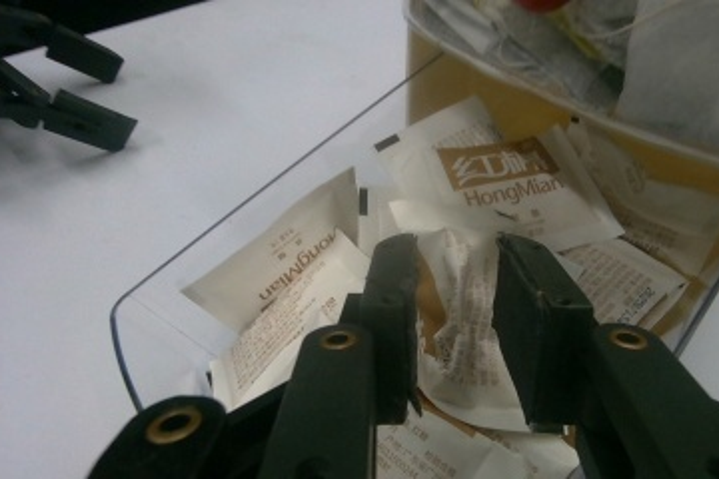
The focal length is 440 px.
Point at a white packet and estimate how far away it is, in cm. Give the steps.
Location: (236, 290)
Edges: (208, 312), (356, 199)
Size in the image = sqrt((356 - 208)^2 + (312 - 199)^2) = 186 px
Actual size ≈ 6.2 cm
Depth = focal length * actual size / size in the image = 440 * 6.2 / 186 = 14.7 cm
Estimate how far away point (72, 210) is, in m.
0.223
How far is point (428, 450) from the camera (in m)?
0.100
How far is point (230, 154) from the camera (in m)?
0.258
